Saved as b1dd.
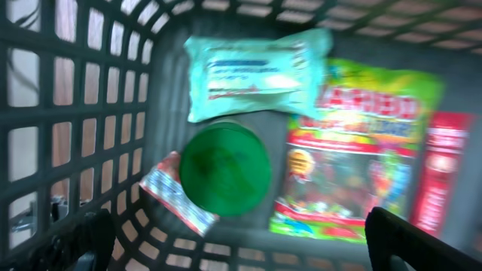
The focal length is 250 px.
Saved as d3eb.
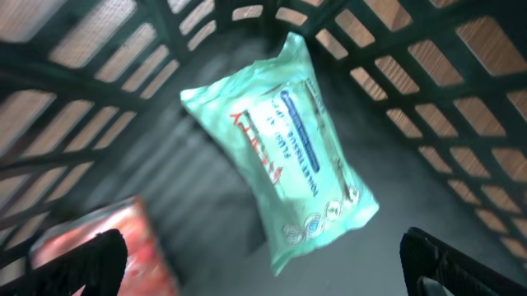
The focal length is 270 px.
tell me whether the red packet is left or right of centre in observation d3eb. Left.
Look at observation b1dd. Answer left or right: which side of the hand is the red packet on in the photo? Right.
